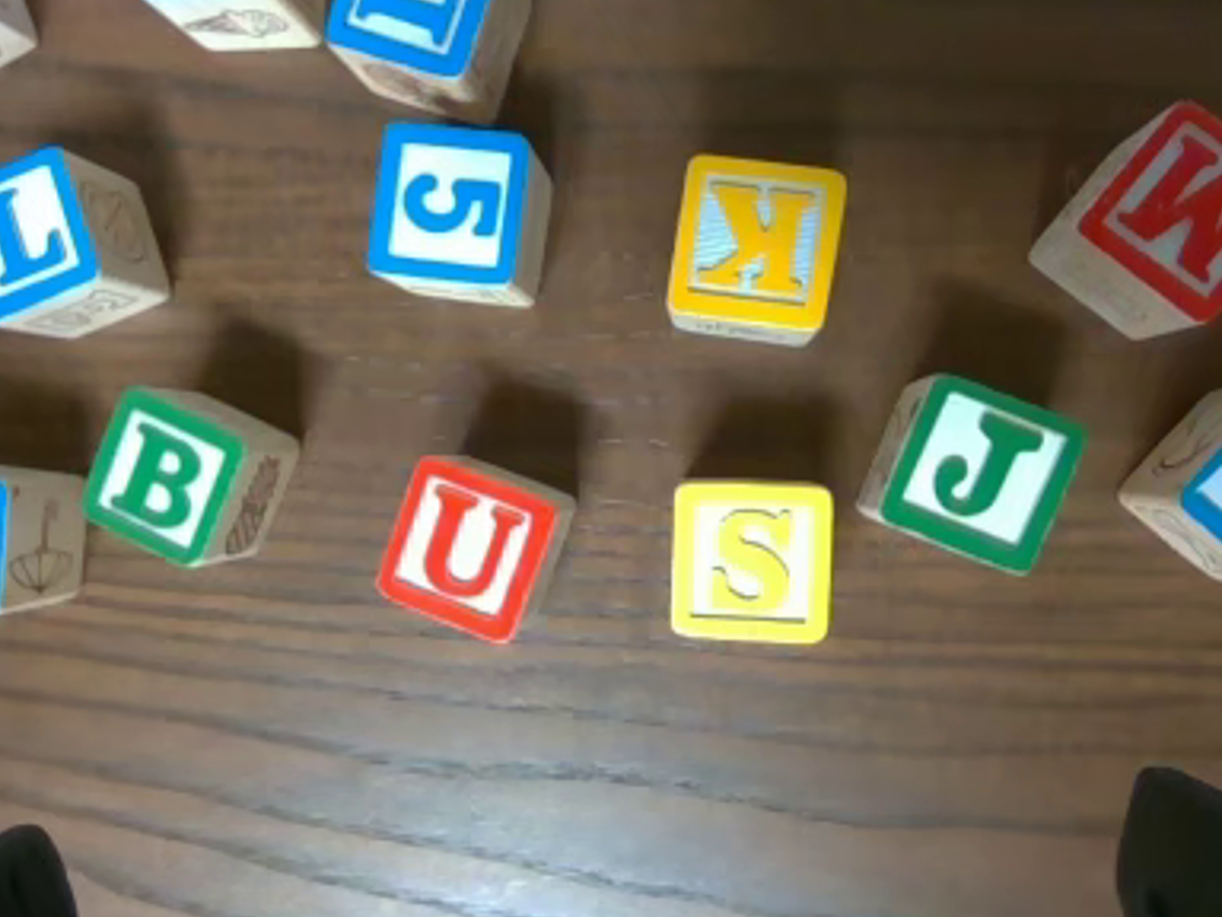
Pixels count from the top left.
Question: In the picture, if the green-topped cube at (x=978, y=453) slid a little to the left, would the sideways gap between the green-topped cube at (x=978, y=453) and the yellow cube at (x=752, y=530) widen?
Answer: no

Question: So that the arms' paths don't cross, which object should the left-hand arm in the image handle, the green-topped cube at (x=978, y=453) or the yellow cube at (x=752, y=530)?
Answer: the yellow cube

